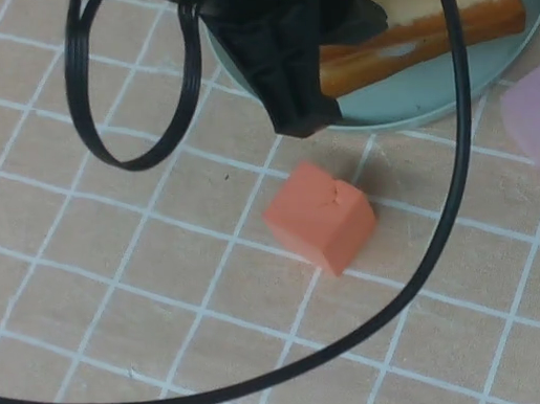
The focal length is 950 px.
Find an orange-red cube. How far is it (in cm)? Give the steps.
Pixel: (318, 214)
Endpoints: (279, 190), (363, 245)
Span in pixels = √((363 − 279)² + (245 − 190)²) = 100 px
True span ≈ 4.8 cm
Depth = focal length × true span / span in pixels = 950 × 4.8 / 100 = 45.6 cm
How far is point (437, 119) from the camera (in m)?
0.485
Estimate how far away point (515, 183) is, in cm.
46.5
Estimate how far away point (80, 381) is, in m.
0.467
